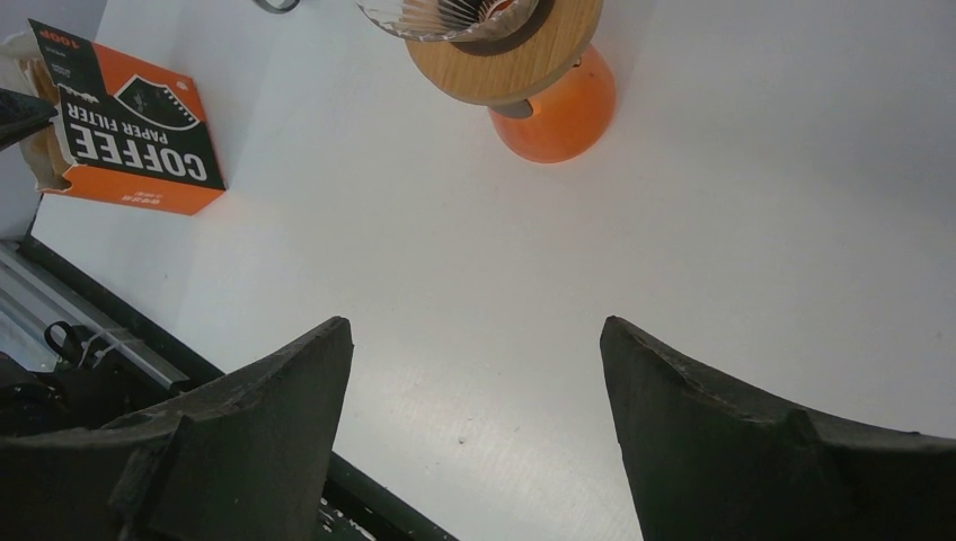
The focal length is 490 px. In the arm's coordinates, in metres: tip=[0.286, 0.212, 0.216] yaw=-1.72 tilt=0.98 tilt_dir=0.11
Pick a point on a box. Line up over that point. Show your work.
Box: pixel (124, 152)
Spot straight below the gripper: (585, 305)
Error right in the picture ≈ -0.351 m
Error up in the picture ≈ 0.121 m
Picture right, in the arm's axes = (cos(yaw), sin(yaw)) = (cos(-1.72), sin(-1.72)) = (-0.149, -0.989)
Picture up, in the arm's axes = (-sin(yaw), cos(yaw)) = (0.989, -0.149)
Move = error right × picture right + error up × picture up = -0.351 × (-0.149, -0.989) + 0.121 × (0.989, -0.149) = (0.172, 0.329) m
Target = tip + move = (0.286, 0.212) + (0.172, 0.329) = (0.458, 0.541) m
Distance to move = √(0.172² + 0.329²) = 0.371 m
Already lined up (within 0.02 m)? 0.371 ≥ 0.02, so no
